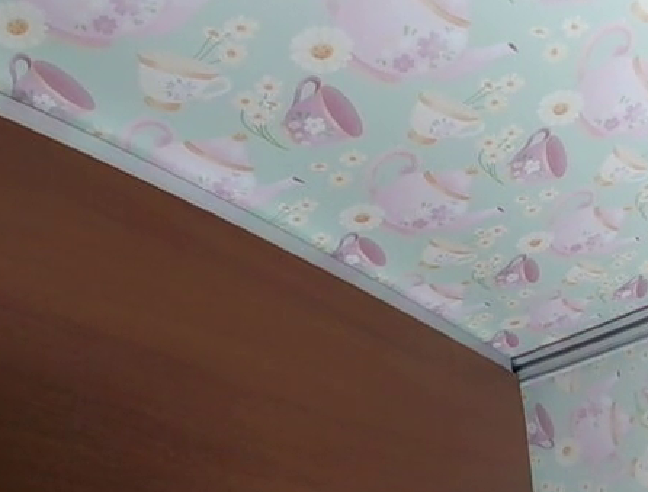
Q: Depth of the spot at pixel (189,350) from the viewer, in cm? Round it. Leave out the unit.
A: 37
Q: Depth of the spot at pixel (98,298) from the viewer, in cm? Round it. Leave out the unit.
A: 33
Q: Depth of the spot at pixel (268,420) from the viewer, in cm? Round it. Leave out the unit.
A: 40
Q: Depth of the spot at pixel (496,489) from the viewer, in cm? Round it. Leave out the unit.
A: 63
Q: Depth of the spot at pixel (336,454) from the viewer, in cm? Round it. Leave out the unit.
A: 44
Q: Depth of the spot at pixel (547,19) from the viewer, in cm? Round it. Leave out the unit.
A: 36
